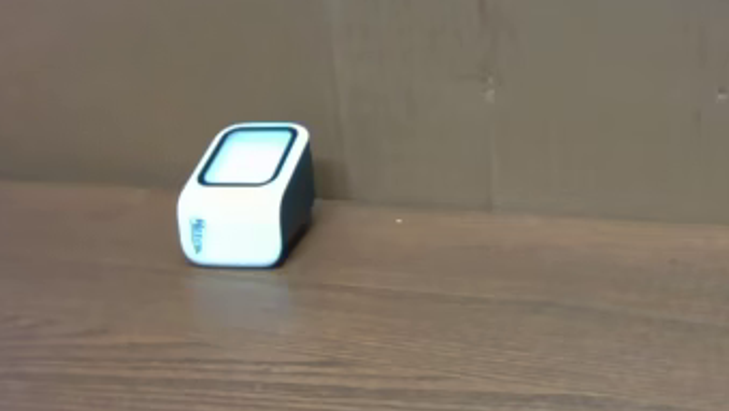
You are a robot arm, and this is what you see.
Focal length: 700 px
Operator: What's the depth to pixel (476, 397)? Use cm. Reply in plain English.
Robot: About 40.0 cm.
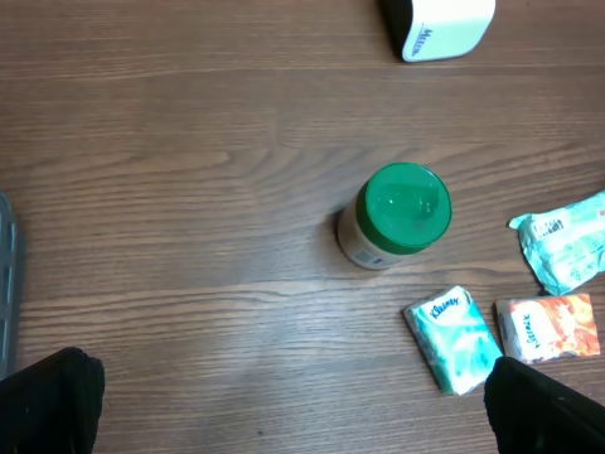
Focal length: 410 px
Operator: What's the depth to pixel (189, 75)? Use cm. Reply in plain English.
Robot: About 39.2 cm.
